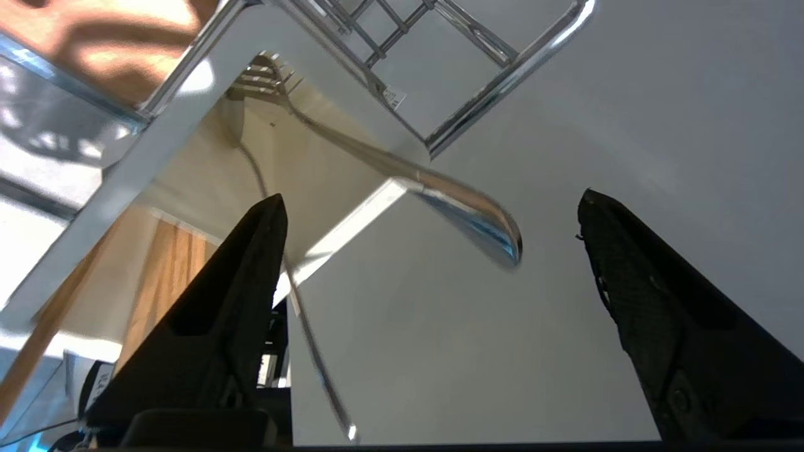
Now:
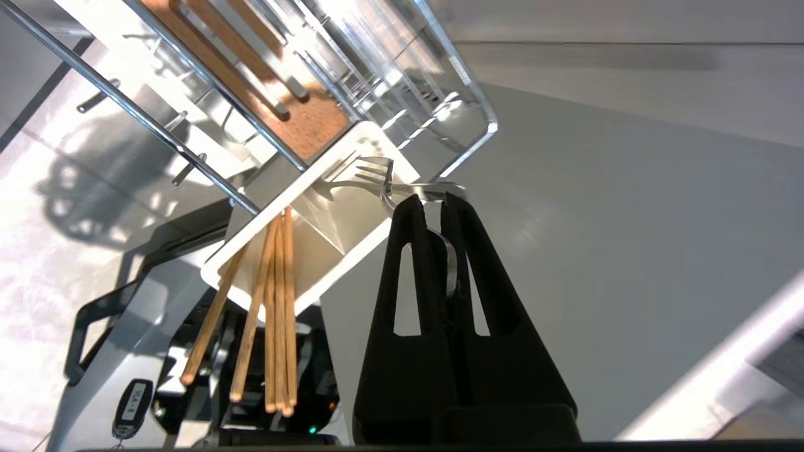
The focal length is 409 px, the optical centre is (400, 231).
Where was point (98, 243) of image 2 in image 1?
[70, 160]
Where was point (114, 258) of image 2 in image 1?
[92, 175]
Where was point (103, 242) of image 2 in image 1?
[74, 157]
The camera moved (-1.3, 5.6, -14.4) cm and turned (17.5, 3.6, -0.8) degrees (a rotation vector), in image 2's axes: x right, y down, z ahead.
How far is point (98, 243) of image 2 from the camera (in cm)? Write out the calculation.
Same point in image 1: (70, 160)
Lens distortion: small
Without the rotation = (70, 160) rotated by (-17.5, -3.6, 0.8) degrees = (28, 281)
Shift in x = 28 − 98 = -70 px
Pixels from centre = 28 − 400 = -372 px
Depth = (focal length × move right − pixels from centre × move ahead) ÷ shift = (409 × (-1.3) − (-372) × (-14.4)) ÷ (-70) = (-531.7 − 5356.8) ÷ (-70) = -5888.5 ÷ (-70) = 84.1 cm
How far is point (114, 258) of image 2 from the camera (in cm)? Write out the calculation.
Same point in image 1: (92, 175)
Lens distortion: small
Without the rotation = (92, 175) rotated by (-17.5, -3.6, 0.8) degrees = (48, 297)
Shift in x = 48 − 114 = -66 px
Pixels from centre = 48 − 400 = -352 px
Depth = (focal length × move right − pixels from centre × move ahead) ÷ shift = (409 × (-1.3) − (-352) × (-14.4)) ÷ (-66) = (-531.7 − 5068.8) ÷ (-66) = -5600.5 ÷ (-66) = 84.9 cm
